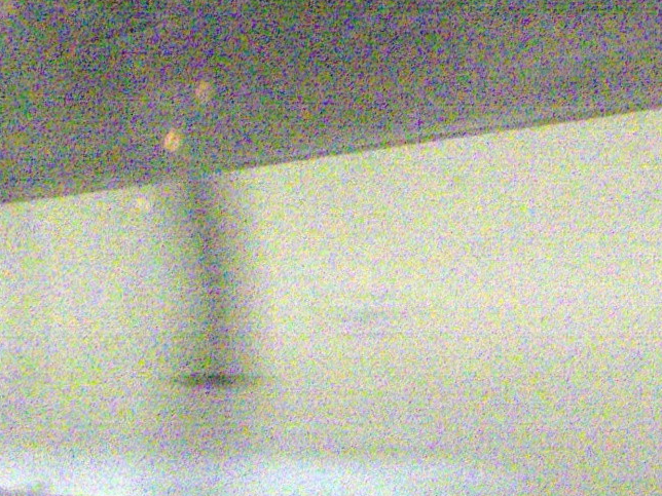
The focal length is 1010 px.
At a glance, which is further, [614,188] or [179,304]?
[179,304]

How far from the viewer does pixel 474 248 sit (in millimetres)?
7849

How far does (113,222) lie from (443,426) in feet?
14.7

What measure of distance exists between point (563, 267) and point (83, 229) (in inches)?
225

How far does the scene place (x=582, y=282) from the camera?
721 cm

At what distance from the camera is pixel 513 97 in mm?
7336

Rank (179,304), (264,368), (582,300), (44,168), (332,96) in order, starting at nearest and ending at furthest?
(582,300) < (332,96) < (264,368) < (179,304) < (44,168)

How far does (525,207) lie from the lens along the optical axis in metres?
7.49

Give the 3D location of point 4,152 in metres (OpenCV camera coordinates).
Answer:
(-3.33, -0.93, 11.69)

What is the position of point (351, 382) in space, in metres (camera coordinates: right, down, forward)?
(0.18, 1.10, 8.67)

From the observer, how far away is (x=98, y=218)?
10998 mm

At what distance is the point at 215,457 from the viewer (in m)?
9.59

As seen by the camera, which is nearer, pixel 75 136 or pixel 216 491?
pixel 216 491

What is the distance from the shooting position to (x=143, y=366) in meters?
10.6

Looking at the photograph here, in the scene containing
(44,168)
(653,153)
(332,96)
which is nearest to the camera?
(653,153)

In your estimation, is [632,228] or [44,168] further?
[44,168]

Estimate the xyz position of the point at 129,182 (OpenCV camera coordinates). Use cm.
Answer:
(-190, -59, 1054)

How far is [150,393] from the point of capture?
10447 millimetres

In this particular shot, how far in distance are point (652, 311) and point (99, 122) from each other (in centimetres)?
595

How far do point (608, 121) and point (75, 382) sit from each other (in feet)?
22.3

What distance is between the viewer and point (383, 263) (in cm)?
849

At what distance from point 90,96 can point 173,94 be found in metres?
1.28

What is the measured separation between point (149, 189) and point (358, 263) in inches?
103
